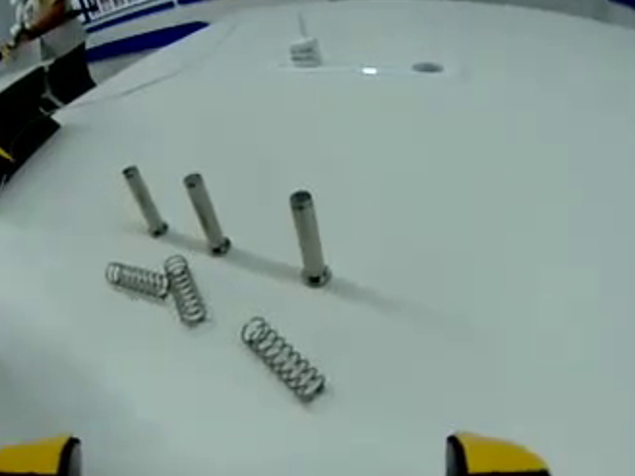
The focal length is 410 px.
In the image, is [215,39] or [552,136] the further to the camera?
[215,39]

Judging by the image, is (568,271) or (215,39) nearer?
(568,271)

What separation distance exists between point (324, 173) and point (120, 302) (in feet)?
0.594

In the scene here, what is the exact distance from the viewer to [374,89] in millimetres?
441

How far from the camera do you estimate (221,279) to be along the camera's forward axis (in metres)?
0.248

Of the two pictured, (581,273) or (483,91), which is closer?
(581,273)

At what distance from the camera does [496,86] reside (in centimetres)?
41.6

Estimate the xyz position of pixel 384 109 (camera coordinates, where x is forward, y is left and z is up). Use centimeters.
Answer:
(39.8, -7.0, 13.0)

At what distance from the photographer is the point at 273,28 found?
2.622 ft

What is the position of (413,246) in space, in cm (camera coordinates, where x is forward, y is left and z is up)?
(24.5, -5.9, -0.5)

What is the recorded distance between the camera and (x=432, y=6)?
80.3 centimetres

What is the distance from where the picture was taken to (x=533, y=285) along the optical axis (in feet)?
0.681

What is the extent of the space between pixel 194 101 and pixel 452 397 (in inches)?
19.08

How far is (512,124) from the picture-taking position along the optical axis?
0.344m

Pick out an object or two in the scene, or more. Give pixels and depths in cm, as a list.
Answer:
- pins (206, 211): 24.5 cm

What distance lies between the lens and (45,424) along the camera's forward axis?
0.576 feet

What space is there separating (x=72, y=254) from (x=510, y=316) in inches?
12.62
